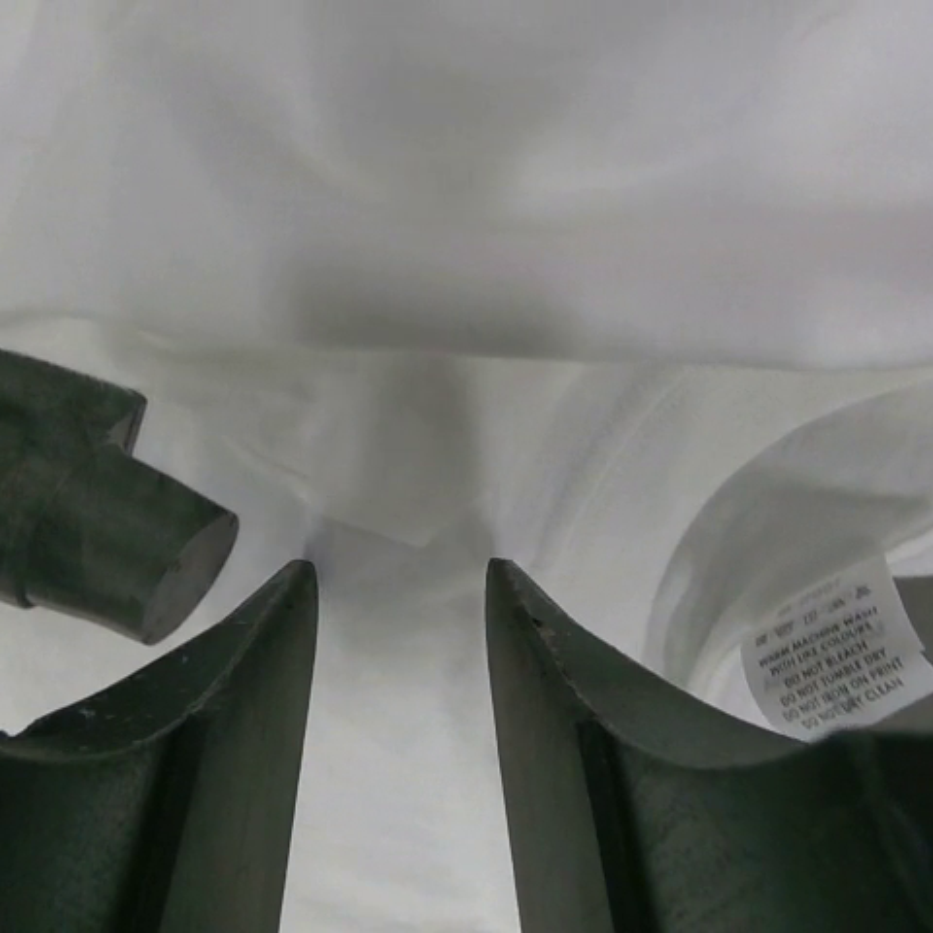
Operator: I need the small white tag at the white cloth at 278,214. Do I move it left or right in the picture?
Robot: Left.
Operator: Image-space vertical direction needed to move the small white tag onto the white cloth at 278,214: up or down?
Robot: Up.
